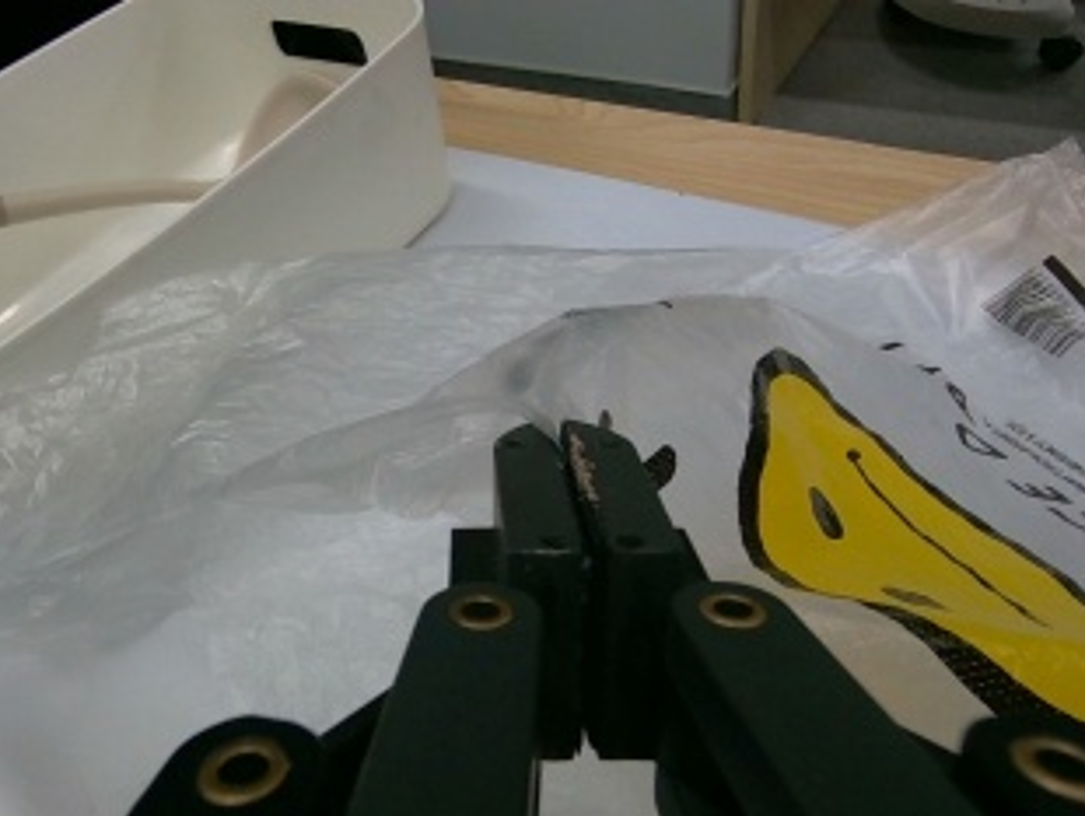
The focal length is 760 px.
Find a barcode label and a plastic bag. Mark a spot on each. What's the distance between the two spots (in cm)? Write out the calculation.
Barcode label: at (1048, 306), depth ~ 26.2 cm
Plastic bag: at (922, 393), depth ~ 25.0 cm
Difference in the image plane ~ 6.0 cm
Depth difference = 26.2 - 25.0 = 1.2 cm
Distance = sqrt(difference in the image plane**2 + depth difference**2) = sqrt(6.0**2 + 1.2**2) = 6.1 cm
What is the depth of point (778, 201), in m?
0.370
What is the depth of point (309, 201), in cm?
29.6
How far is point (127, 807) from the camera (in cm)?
22.2
